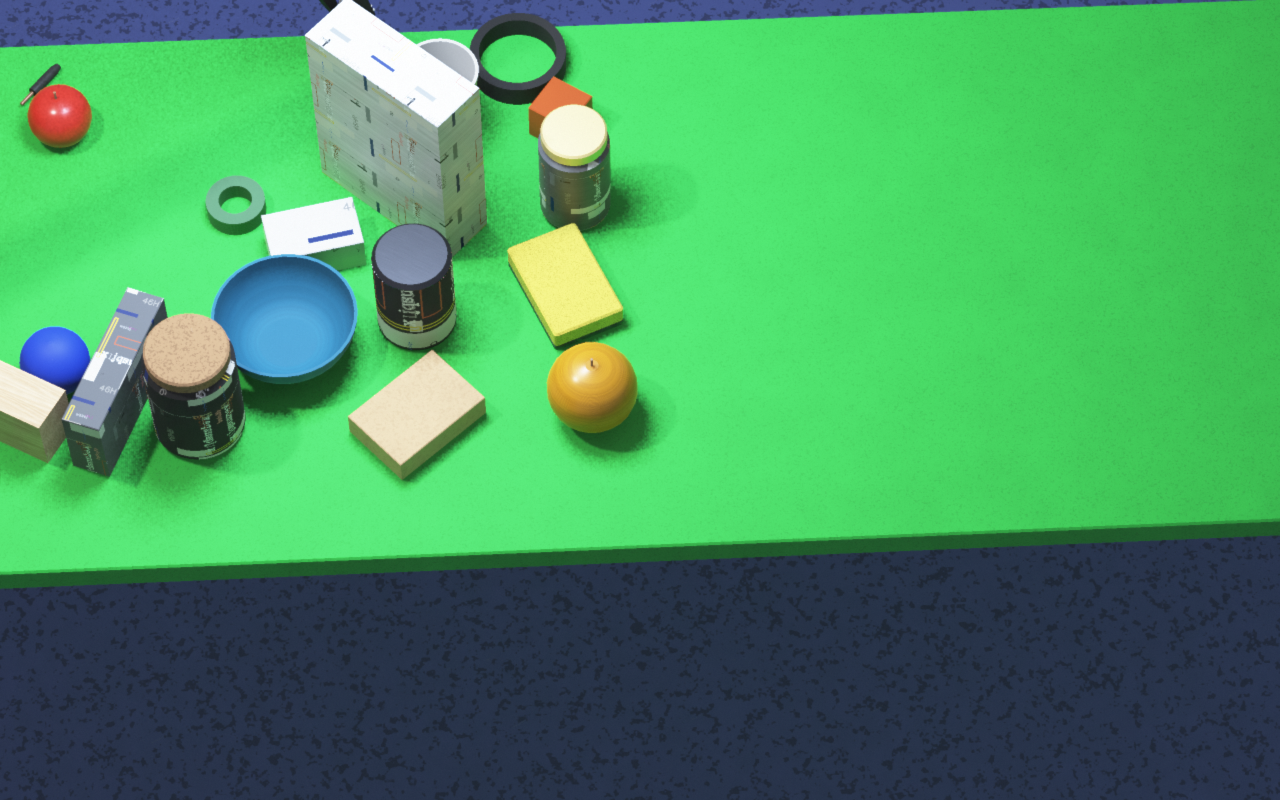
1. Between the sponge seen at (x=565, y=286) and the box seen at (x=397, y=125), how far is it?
0.23 m
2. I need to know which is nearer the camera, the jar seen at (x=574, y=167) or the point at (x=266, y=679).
the jar seen at (x=574, y=167)
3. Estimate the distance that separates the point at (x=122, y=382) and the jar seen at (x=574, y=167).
0.46 m
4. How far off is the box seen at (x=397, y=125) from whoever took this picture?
3.35 m
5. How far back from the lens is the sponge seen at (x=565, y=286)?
3.43 m
